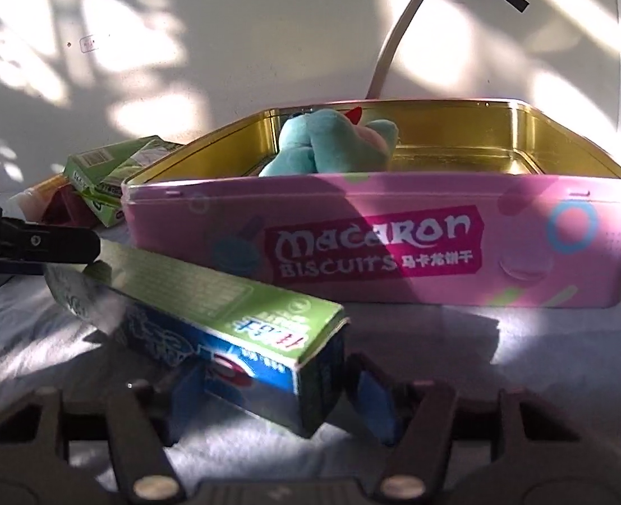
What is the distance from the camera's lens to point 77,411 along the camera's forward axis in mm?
77

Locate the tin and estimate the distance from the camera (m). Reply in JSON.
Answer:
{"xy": [382, 240], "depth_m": 0.199}

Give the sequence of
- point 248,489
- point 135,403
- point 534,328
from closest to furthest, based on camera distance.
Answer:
point 248,489
point 135,403
point 534,328

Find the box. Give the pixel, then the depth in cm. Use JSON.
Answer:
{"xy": [214, 296], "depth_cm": 14.1}

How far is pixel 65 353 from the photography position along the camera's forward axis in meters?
0.205

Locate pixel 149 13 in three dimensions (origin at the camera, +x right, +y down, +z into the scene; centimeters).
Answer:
(-21.0, -32.6, 46.8)

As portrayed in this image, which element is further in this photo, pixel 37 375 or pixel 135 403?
pixel 37 375

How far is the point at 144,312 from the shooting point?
0.478 feet

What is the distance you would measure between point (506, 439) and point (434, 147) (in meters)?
0.436

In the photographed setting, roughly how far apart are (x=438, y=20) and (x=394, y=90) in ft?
0.361

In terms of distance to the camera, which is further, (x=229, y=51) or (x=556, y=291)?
(x=229, y=51)

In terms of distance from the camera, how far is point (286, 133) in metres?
0.290

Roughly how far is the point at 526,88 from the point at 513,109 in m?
0.091

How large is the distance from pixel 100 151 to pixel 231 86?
21.3cm

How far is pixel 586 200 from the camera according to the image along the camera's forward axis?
165 millimetres

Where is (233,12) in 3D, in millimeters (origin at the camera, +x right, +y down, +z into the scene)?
(-92, -306, 461)

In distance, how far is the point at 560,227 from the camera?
17.3 centimetres

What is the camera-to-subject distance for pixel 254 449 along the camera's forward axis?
148mm

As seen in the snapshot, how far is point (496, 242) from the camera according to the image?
18.5cm
